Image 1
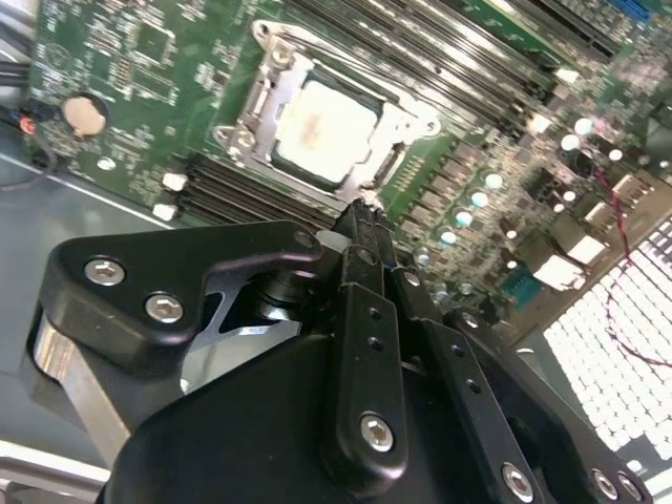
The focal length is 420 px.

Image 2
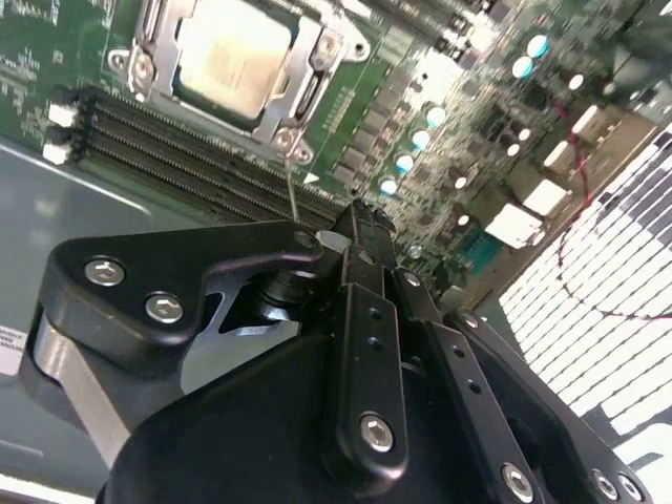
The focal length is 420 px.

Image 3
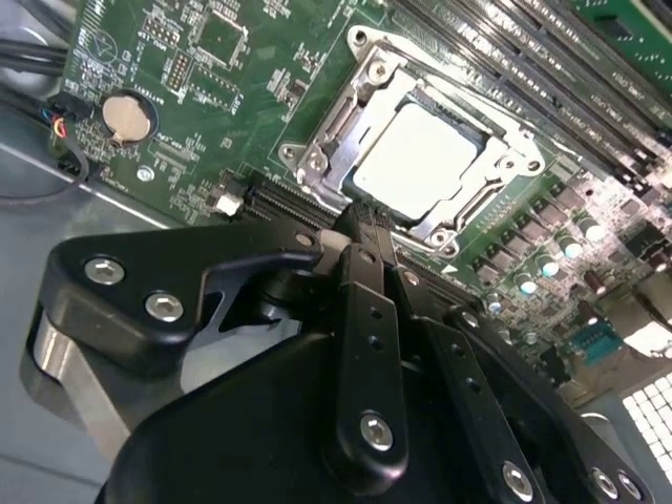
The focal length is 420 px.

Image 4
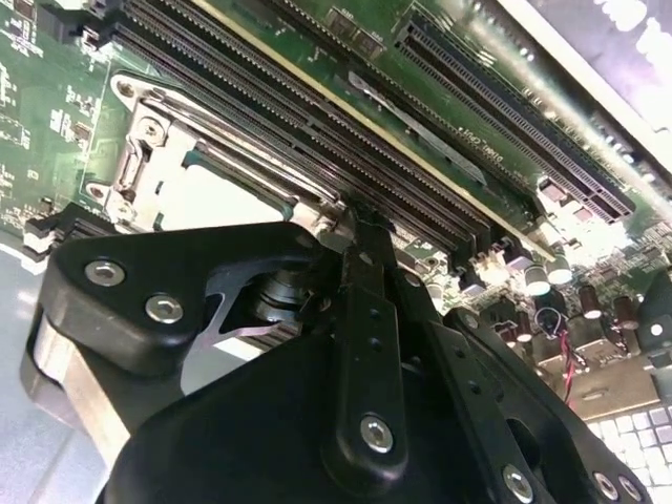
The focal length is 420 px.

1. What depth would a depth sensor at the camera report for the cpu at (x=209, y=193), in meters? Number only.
0.150
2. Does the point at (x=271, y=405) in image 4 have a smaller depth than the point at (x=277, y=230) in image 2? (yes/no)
yes
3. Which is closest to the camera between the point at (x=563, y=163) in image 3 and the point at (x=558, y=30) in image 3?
point at (x=558, y=30) in image 3
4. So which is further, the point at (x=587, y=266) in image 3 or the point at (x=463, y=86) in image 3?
point at (x=587, y=266) in image 3
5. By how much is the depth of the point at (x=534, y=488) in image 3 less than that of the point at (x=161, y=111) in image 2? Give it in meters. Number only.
0.135
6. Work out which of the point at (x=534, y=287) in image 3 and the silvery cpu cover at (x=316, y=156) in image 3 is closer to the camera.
silvery cpu cover at (x=316, y=156) in image 3
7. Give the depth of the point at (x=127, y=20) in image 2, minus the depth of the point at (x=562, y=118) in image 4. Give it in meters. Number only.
0.062
